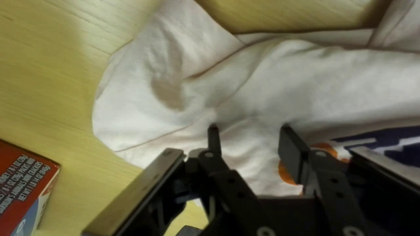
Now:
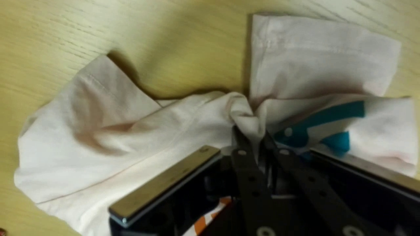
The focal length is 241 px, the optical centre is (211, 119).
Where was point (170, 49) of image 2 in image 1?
out of view
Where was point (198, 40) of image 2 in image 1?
out of view
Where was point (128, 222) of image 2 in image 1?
on the gripper
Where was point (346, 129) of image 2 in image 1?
out of view
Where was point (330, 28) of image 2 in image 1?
out of view
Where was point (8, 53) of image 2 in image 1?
out of view
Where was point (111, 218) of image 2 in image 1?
on the gripper
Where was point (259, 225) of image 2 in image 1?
on the gripper
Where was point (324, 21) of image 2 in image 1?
out of view
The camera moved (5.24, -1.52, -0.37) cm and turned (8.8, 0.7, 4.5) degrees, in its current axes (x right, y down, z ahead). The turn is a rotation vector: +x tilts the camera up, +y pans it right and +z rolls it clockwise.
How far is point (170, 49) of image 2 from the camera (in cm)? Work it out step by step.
Match in image 1: out of view, so can't triangulate
Depth ≈ 16.5 cm
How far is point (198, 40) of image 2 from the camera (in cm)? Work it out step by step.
Match in image 1: out of view, so can't triangulate
Depth ≈ 16.2 cm
